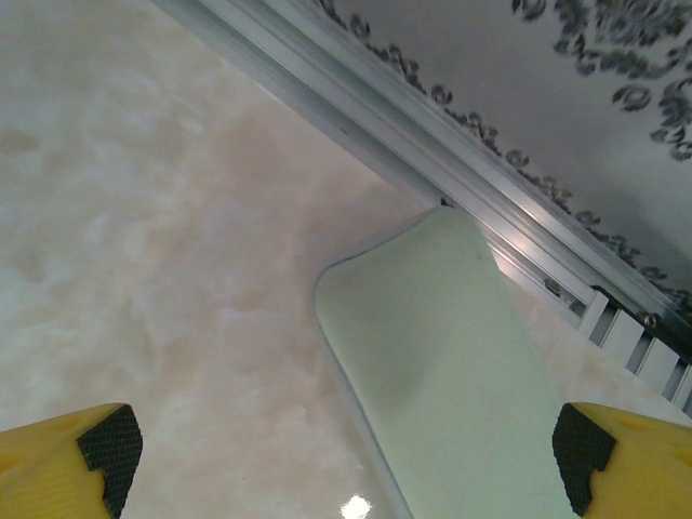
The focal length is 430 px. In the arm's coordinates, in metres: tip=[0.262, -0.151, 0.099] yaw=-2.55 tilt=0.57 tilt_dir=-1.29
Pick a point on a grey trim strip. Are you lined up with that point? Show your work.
Grey trim strip: pixel (289, 48)
Going straight down, the gripper lands at: (305, 366)
Offset right in the image ≈ -0.008 m
Offset up in the image ≈ 0.148 m
Image right, in the arm's axes = (cos(yaw), sin(yaw)) = (cos(-2.55), sin(-2.55)) = (-0.830, -0.558)
Image up, in the arm's axes = (-sin(yaw), cos(yaw)) = (0.558, -0.830)
Move = offset right · image right + offset up · image up = -0.008 · (-0.830, -0.558) + 0.148 · (0.558, -0.830) = (0.089, -0.118) m
Goal = tip + move = (0.262, -0.151) + (0.089, -0.118) = (0.351, -0.269) m
Distance to move = √(0.089² + (-0.118)²) = 0.148 m
Lined up (within 0.02 m)? 0.148 ≥ 0.02, so no
